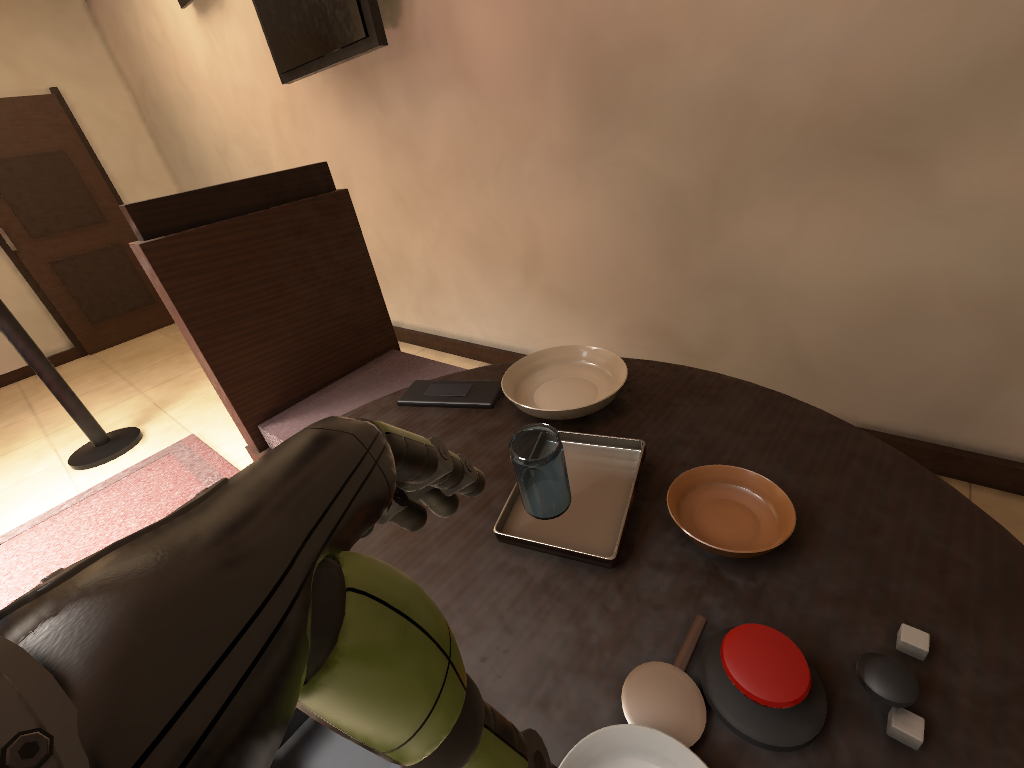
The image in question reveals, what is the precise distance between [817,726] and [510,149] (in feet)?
6.931

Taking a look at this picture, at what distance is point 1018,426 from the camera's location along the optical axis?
1.388m

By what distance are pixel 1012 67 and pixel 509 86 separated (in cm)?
151.0

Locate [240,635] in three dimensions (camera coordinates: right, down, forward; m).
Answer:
(-0.040, 0.037, 0.066)

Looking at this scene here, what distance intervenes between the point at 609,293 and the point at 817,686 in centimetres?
177.8

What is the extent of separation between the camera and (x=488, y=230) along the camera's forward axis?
2.327 metres

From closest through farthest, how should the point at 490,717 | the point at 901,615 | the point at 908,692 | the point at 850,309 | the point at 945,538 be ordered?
the point at 490,717 → the point at 908,692 → the point at 901,615 → the point at 945,538 → the point at 850,309

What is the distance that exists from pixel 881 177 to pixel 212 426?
3.284 metres

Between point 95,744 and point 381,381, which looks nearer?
point 95,744

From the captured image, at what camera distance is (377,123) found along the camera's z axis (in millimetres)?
2441

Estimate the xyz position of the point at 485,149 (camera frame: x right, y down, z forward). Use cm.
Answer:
(-12.2, -108.1, 209.4)

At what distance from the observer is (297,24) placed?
83.52 inches

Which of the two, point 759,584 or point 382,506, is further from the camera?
point 759,584

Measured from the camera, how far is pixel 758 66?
135.0 cm

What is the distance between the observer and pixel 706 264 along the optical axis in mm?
1730

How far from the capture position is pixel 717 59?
1402 millimetres

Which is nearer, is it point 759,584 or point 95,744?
point 95,744

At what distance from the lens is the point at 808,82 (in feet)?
4.261

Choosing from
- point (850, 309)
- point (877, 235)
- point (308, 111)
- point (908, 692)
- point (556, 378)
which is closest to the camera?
point (908, 692)

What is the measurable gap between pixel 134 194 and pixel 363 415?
506.5cm

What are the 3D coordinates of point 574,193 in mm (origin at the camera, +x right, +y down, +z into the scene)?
(265, -807, 1925)

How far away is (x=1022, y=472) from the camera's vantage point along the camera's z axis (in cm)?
140.5

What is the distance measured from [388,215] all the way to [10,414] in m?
3.300
